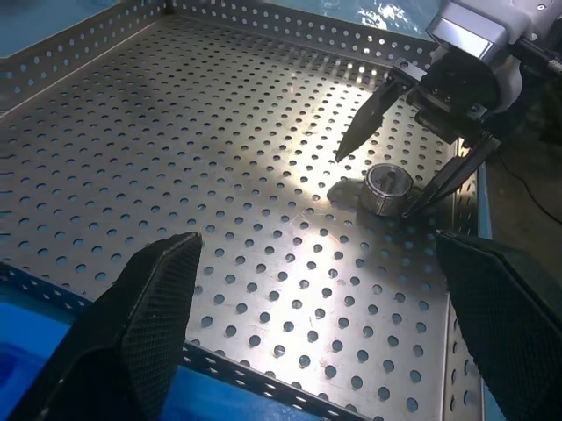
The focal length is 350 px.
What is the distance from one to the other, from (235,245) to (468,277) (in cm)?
17.3

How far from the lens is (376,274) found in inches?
9.06

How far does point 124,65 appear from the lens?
1.284ft

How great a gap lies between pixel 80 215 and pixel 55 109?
14.9cm

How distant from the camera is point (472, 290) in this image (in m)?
0.082

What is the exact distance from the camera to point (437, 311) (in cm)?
21.6

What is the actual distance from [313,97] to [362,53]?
110mm

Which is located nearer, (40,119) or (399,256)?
(399,256)

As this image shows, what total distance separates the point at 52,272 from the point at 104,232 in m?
0.040

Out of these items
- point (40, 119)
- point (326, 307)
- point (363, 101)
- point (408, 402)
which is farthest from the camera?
point (363, 101)

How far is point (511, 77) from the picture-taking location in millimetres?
205

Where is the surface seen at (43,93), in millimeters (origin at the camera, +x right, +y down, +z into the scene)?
(-240, -120, 346)

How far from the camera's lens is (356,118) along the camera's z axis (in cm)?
28.1

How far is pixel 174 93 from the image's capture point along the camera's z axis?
361 millimetres

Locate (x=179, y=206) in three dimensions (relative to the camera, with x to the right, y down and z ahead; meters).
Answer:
(-0.076, -0.004, 0.261)

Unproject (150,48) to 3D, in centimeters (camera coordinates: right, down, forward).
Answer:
(-16.0, -20.1, 42.2)

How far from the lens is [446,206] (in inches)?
11.19

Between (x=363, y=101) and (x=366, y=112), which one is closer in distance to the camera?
(x=366, y=112)

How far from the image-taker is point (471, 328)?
0.273 ft

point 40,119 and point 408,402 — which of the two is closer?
point 408,402

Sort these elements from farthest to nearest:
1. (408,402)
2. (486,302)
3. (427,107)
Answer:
(427,107)
(408,402)
(486,302)

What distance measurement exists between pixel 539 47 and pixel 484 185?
4.55 inches

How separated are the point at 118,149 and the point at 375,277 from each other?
23.5 cm
